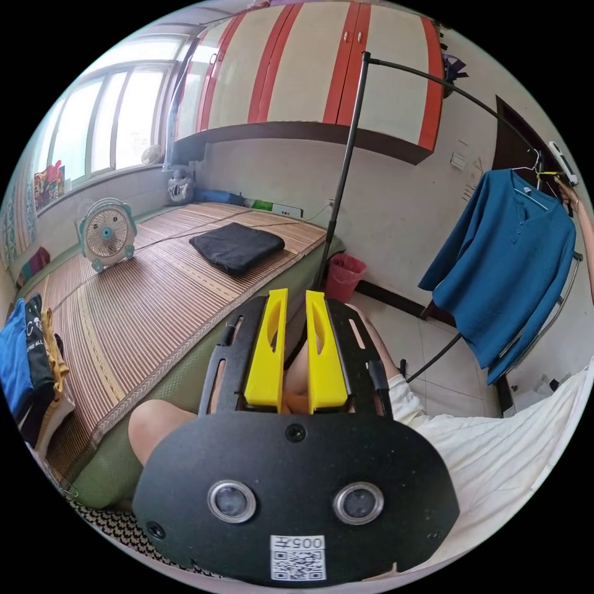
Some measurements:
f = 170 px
1. Depth reading at the spot at (x=294, y=216)?
(A) 2.68 m
(B) 1.62 m
(C) 0.98 m
(D) 4.44 m
B
2. how about the spot at (x=169, y=197), is it farther than 2.6 m from the camera
(A) No
(B) Yes
A
3. Report the depth value at the spot at (x=341, y=245).
(A) 1.51 m
(B) 2.12 m
A
